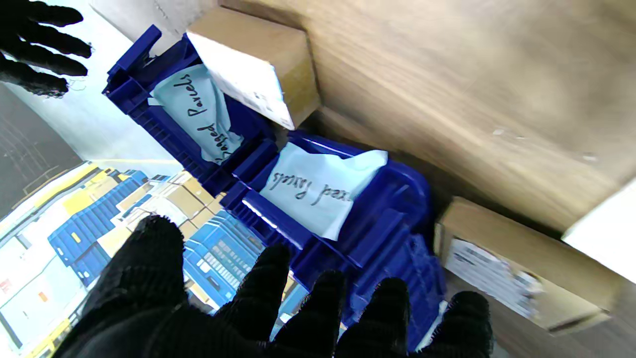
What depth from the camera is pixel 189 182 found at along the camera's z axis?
62.8cm

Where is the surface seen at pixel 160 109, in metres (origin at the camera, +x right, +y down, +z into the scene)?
(-0.187, -0.097, 0.351)

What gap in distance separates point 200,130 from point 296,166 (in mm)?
160

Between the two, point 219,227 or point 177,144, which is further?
point 219,227

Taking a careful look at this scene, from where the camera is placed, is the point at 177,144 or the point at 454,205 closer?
the point at 454,205

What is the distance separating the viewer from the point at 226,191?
1.331ft

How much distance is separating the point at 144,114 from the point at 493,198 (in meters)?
0.390

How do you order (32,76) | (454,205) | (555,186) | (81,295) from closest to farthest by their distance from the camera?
(555,186) → (454,205) → (32,76) → (81,295)

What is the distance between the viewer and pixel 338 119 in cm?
28.4

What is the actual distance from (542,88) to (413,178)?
0.376 feet

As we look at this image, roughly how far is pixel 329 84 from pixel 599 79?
178 millimetres

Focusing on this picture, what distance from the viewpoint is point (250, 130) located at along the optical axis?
0.406m

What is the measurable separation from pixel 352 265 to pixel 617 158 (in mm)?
158

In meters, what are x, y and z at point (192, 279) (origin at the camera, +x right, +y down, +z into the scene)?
(-0.214, 0.181, 0.514)

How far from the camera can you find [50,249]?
549 mm

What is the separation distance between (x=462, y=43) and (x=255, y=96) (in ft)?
0.601

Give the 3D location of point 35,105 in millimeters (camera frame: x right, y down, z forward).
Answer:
(-762, -222, 751)

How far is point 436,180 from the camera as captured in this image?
0.241 meters

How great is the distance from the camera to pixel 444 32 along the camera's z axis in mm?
139

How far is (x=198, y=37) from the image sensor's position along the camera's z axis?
0.861 ft

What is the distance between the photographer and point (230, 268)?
52.7cm

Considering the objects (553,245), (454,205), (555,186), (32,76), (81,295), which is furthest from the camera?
(81,295)

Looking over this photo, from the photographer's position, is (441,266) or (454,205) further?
(441,266)
